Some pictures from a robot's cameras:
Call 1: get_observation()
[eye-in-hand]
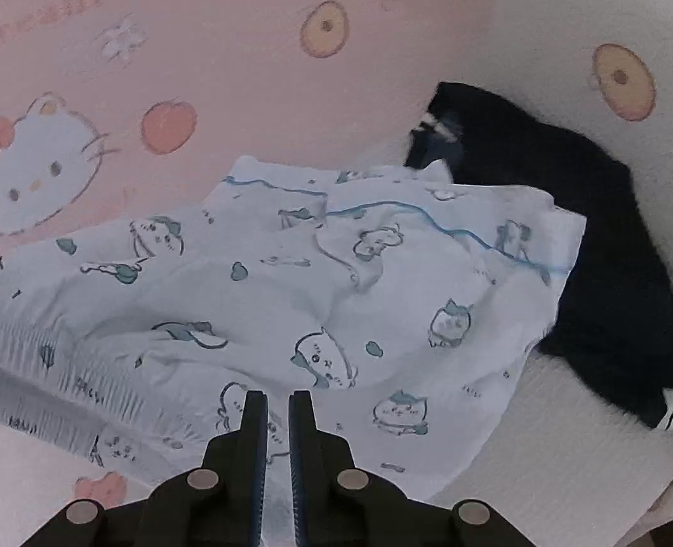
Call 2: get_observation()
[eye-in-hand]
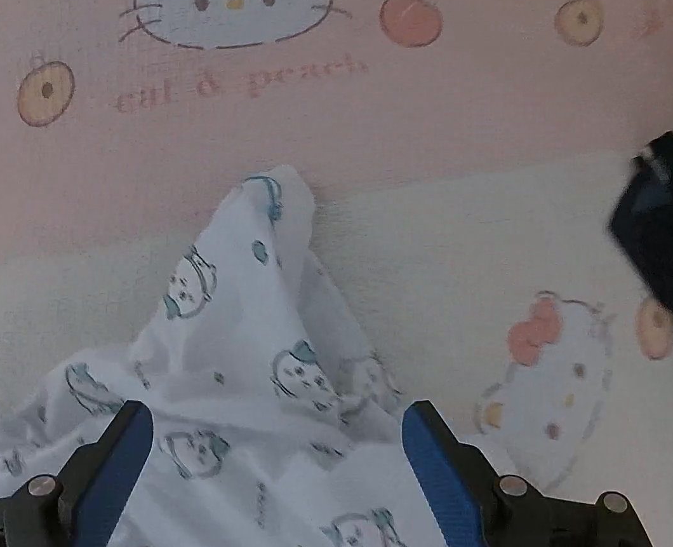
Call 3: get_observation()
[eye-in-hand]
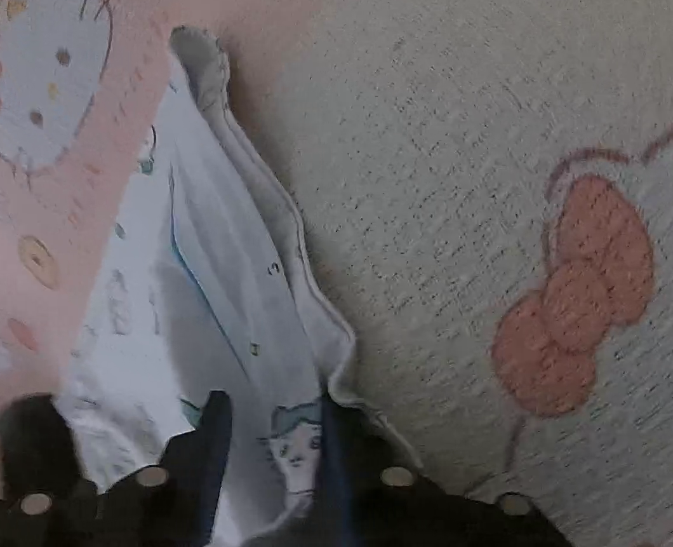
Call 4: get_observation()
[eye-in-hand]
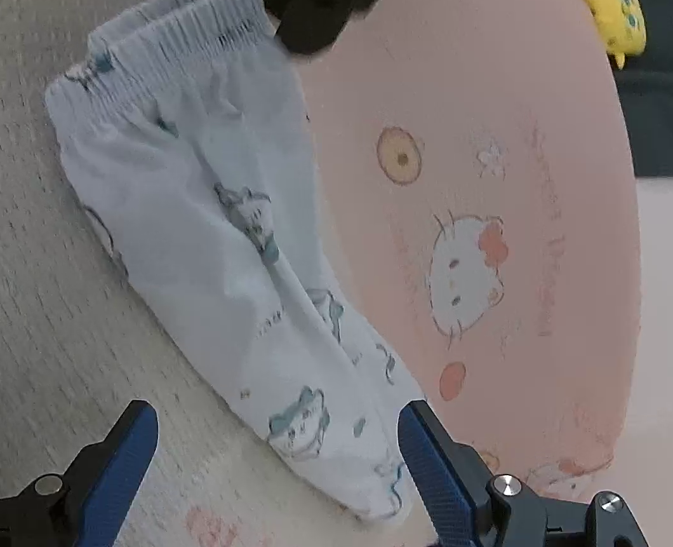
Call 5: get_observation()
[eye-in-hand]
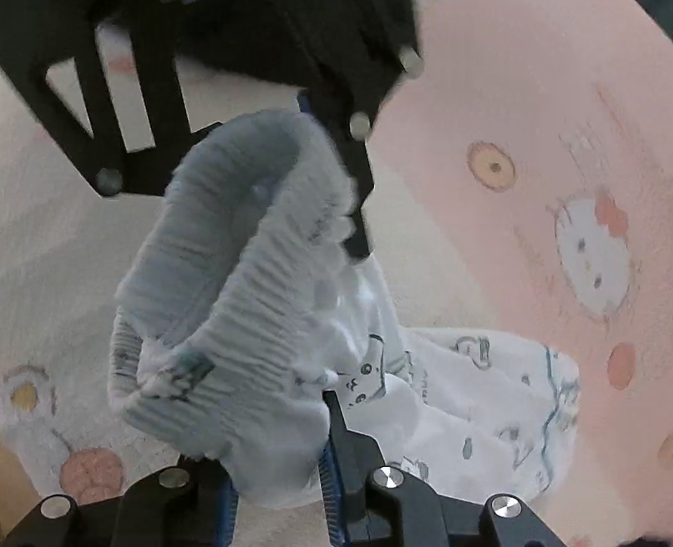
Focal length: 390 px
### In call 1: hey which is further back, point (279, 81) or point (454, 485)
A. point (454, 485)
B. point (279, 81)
B.

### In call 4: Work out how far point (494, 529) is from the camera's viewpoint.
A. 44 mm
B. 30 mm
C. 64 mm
C.

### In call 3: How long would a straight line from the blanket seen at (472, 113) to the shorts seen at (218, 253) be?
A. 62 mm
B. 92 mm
B.

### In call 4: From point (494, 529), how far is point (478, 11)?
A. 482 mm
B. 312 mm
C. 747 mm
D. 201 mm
A.

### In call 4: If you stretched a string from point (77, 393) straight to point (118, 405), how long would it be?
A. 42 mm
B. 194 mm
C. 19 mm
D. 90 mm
C.

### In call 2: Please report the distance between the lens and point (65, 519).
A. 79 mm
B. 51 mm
B.

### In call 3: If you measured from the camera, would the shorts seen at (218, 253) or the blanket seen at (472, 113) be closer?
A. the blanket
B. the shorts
A.

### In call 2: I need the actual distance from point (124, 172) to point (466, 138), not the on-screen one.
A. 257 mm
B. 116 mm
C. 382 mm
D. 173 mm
A.

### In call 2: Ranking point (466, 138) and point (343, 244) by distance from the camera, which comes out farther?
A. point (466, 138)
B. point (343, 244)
A.

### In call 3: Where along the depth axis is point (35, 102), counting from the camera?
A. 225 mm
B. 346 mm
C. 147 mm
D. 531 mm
A.

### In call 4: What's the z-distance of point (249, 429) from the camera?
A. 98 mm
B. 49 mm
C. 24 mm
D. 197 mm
D.

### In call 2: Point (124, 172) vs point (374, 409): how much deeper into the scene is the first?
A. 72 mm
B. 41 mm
B.

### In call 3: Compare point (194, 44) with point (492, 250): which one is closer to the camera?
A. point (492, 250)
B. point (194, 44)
A.

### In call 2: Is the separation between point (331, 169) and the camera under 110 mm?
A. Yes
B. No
B.

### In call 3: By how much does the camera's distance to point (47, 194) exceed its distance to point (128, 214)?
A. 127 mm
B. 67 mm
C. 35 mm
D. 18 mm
B.

